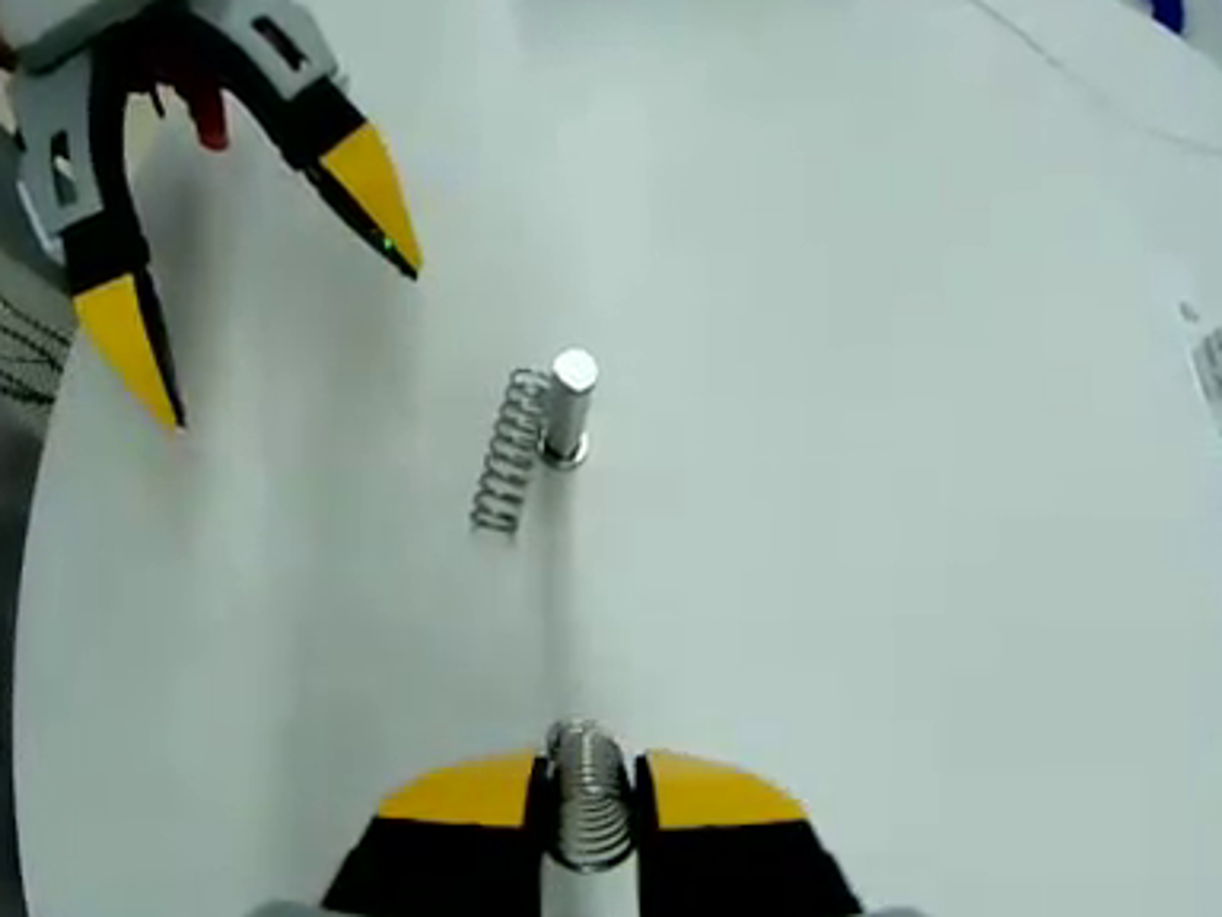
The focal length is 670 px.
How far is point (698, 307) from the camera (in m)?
0.249
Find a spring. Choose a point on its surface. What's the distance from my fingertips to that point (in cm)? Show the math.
Where the fingertips would meet: at (614, 745), depth ≈ 12.5 cm
Spring: at (513, 434), depth ≈ 22.2 cm
Forward = object depth − fingertip depth = 22.2 − 12.5 = 9.7 cm
Right of the fingertips ≈ -3.1 cm
Down from the fingertips ≈ -6.3 cm
Total distance = √(forward² + right² + down²) = √(9.7² + (-3.1)² + (-6.3)²) = 12.0 cm
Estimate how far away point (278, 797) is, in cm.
17.4
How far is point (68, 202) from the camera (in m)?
0.144
